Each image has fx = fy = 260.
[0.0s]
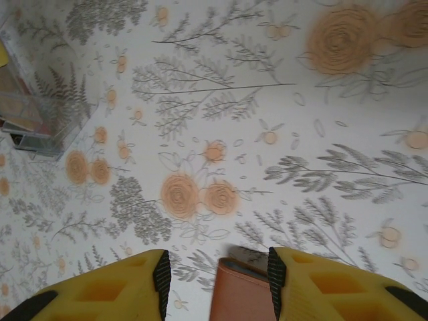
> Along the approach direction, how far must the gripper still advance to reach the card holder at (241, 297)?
~6.5 cm.
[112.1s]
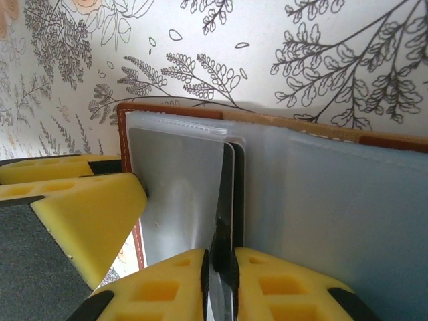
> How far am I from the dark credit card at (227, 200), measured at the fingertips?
~2.6 cm.
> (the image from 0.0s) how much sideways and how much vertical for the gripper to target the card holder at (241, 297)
1.8 cm to the right, 10.5 cm down.
